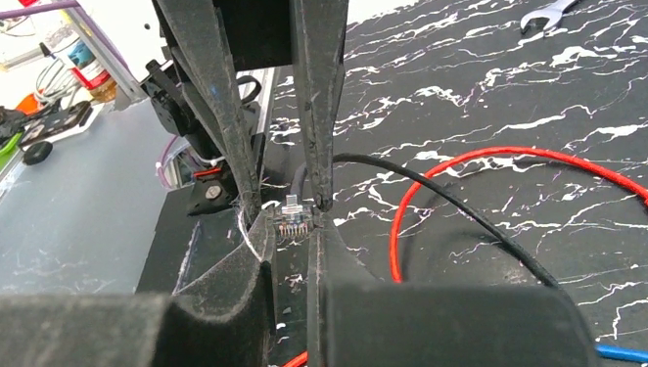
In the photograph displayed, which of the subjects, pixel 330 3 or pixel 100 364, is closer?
pixel 100 364

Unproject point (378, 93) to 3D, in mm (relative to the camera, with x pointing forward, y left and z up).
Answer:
(521, -67, 111)

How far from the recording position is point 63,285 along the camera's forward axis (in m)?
0.49

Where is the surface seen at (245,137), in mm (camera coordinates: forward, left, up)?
(147, 27, 16)

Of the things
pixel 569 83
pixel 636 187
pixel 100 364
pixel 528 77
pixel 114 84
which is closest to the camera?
pixel 100 364

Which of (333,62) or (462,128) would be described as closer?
(333,62)

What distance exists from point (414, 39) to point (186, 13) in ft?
1.63

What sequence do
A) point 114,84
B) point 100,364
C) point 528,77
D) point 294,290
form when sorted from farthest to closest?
point 114,84 → point 528,77 → point 294,290 → point 100,364

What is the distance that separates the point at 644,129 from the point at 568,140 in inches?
2.22

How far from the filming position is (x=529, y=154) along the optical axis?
37.3 centimetres

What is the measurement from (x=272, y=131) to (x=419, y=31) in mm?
251

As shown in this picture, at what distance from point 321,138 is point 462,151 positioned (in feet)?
0.95

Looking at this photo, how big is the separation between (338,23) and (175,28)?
0.174ft

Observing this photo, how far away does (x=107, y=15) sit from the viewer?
40.9 centimetres

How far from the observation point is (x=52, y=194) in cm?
65.6

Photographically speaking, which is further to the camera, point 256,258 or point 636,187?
point 636,187

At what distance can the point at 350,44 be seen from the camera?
63.5cm

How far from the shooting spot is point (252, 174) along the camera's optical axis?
148 millimetres

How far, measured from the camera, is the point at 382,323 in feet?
0.10

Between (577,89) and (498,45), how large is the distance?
125 mm

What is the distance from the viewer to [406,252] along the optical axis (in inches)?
13.83

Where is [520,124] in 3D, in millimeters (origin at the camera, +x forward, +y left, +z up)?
(402, -186, 56)

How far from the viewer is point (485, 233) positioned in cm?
33.8
